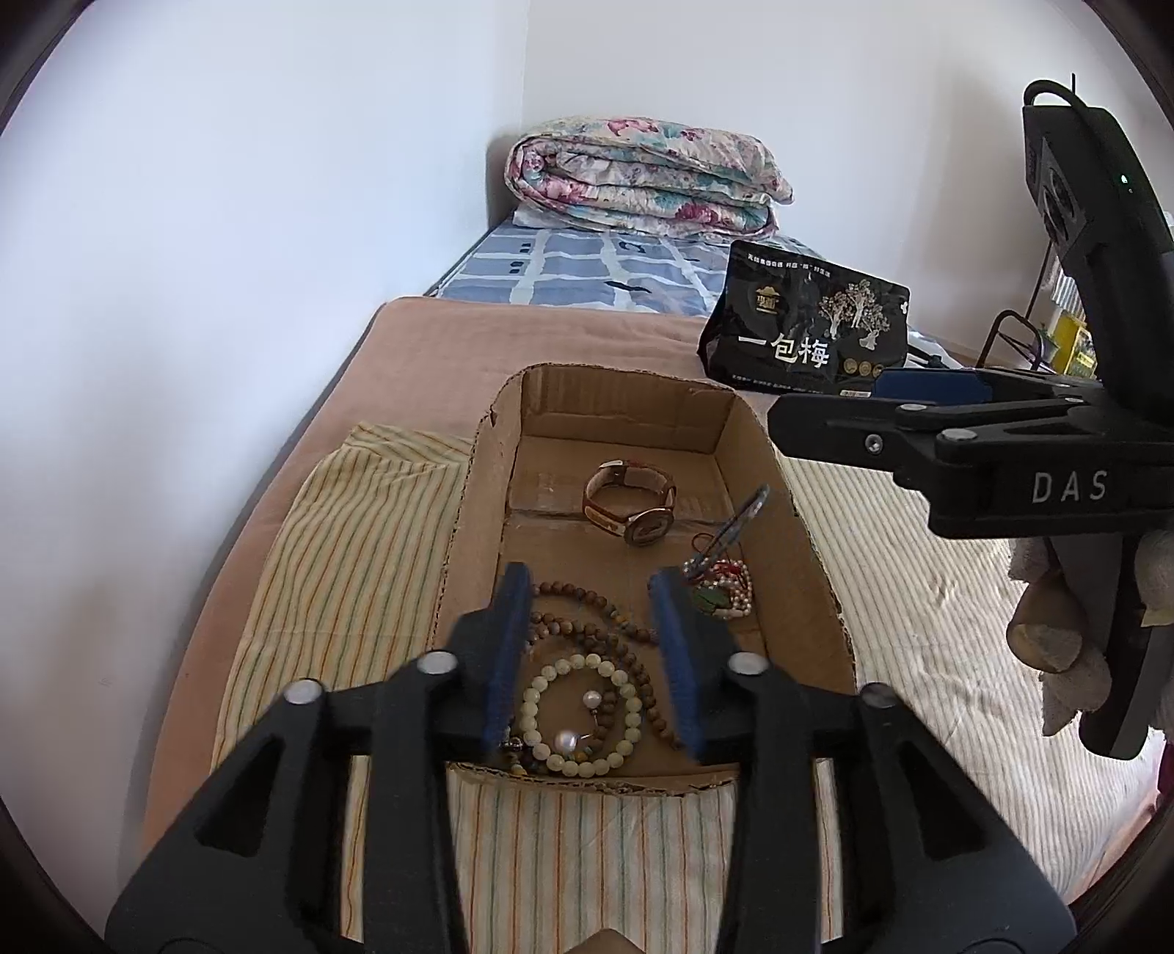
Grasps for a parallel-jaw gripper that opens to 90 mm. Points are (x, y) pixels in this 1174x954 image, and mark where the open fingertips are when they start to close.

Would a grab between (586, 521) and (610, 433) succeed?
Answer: No

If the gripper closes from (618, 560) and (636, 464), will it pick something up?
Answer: Yes

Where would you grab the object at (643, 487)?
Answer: [[568, 493], [685, 520]]

